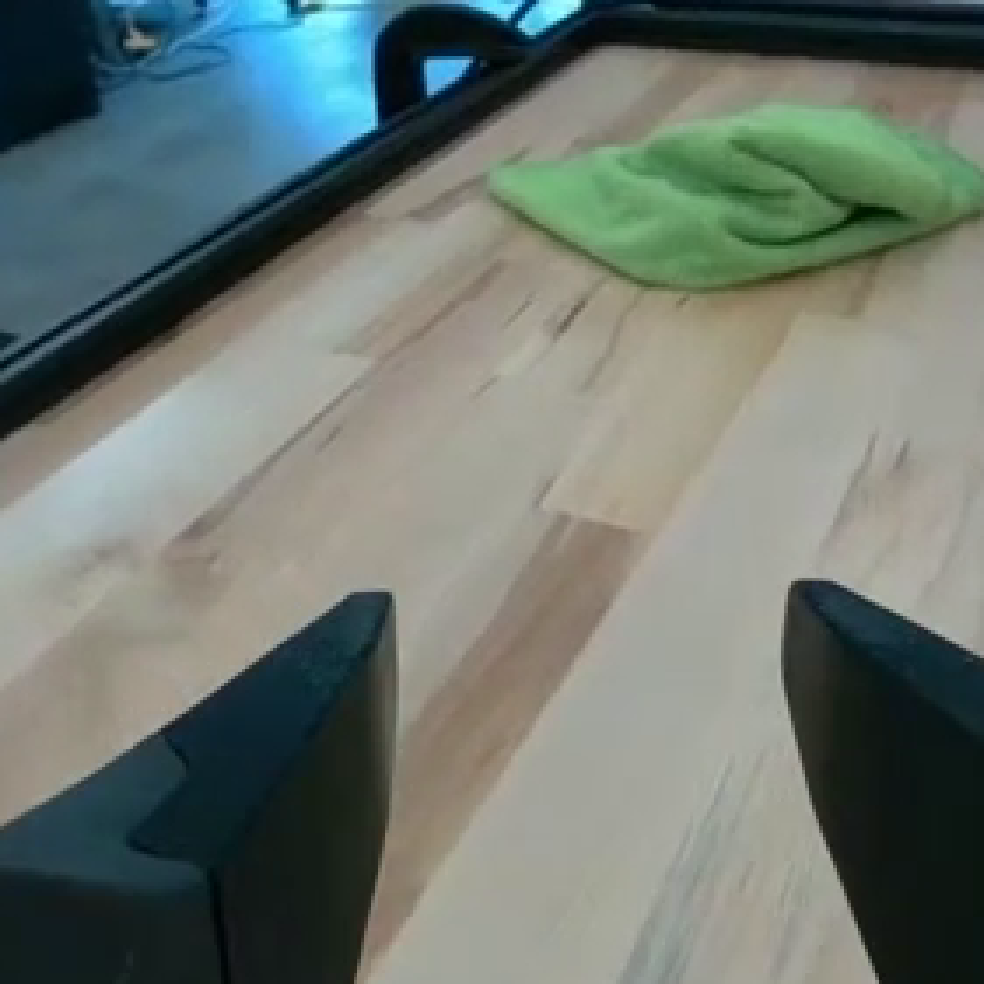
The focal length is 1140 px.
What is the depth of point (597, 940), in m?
0.23
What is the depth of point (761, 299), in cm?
44.3
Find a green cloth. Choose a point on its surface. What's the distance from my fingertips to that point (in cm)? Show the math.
Where the fingertips would meet: pixel (586, 636), depth ≈ 11.0 cm
Green cloth: pixel (768, 194), depth ≈ 44.4 cm
Ahead = object depth − fingertip depth = 44.4 − 11.0 = 33.4 cm
Right of the fingertips ≈ 10.2 cm
Down from the fingertips ≈ -11.5 cm
Total distance = √(ahead² + right² + down²) = √(33.4² + 10.2² + (-11.5)²) = 36.8 cm
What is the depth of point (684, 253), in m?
0.45
